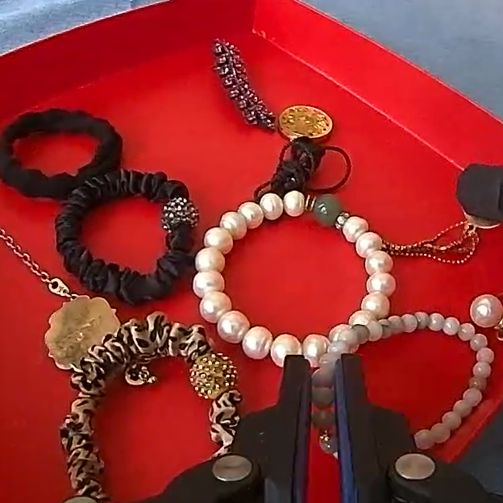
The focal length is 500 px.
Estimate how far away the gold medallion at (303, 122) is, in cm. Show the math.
Actual size ≈ 2.6 cm
Edges: (276, 122), (333, 122)
Apparent size = 333 - 276 = 57 px
Depth = focal length × actual size / apparent size = 500 × 2.6 / 57 = 22.8 cm
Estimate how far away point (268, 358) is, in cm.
14.8
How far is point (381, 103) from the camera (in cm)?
24.2
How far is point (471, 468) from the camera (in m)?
0.134
